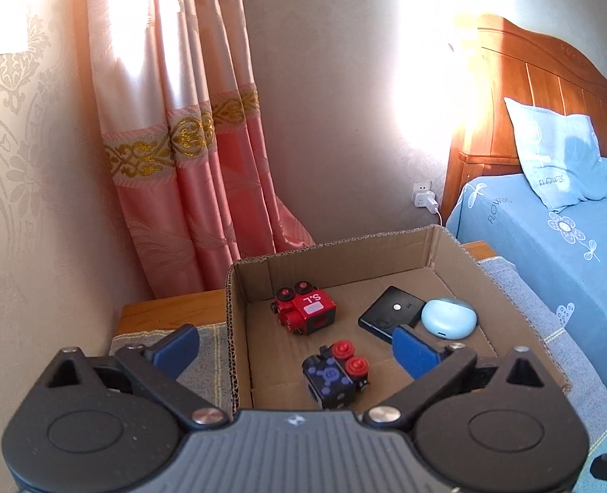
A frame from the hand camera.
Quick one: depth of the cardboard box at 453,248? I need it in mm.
317 mm or so.
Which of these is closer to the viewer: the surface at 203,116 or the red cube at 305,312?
The red cube at 305,312 is closer to the camera.
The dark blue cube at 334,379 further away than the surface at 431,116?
nope
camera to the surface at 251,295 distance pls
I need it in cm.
Close to 32.7 cm.
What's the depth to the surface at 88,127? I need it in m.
0.301 m.
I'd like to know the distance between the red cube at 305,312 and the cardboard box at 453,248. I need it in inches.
~7.3 in
